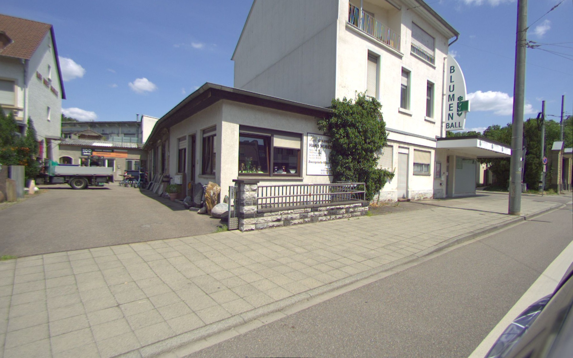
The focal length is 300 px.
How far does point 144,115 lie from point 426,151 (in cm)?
3192

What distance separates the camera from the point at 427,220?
9362 mm

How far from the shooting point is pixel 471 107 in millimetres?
17203

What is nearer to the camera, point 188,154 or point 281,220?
point 281,220

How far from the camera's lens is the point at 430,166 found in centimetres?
1740

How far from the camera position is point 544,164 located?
94.4 ft

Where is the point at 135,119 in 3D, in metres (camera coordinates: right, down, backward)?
(-18.98, -6.93, -38.21)

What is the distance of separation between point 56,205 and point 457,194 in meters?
21.9

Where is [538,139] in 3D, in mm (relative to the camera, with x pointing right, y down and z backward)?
(25478, -3473, -29481)

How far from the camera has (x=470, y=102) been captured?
17132 mm

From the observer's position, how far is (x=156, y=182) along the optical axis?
58.4ft

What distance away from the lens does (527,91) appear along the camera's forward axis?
12.0 meters

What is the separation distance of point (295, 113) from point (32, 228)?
7.66 meters

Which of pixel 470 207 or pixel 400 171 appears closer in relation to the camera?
pixel 470 207

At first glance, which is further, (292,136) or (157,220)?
(292,136)

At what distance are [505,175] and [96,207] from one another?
3622cm

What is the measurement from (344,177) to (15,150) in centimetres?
1378

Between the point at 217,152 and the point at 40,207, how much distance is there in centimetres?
552

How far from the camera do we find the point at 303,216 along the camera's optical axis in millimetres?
7938

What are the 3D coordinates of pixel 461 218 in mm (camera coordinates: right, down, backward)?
(6049, 1404, -10034)

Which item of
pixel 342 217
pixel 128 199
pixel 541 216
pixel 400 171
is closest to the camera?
pixel 342 217

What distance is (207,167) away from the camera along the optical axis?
10.3 metres

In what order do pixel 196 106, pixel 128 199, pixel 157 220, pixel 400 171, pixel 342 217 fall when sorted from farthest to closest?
pixel 400 171 > pixel 128 199 > pixel 196 106 > pixel 342 217 > pixel 157 220
